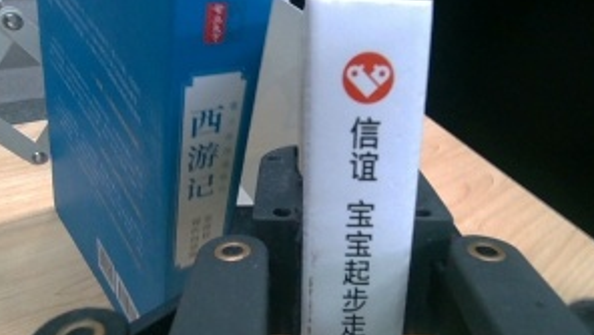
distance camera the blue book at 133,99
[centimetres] 14.4
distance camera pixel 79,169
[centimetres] 24.4
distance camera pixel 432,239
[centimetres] 8.0
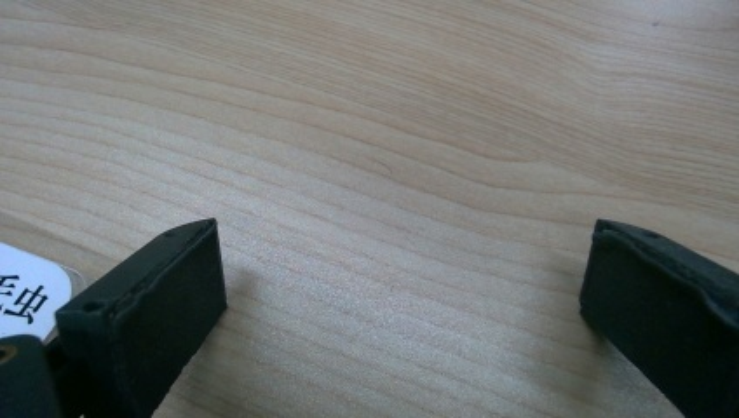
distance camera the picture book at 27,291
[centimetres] 8.6
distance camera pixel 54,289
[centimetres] 8.6
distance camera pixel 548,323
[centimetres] 9.4
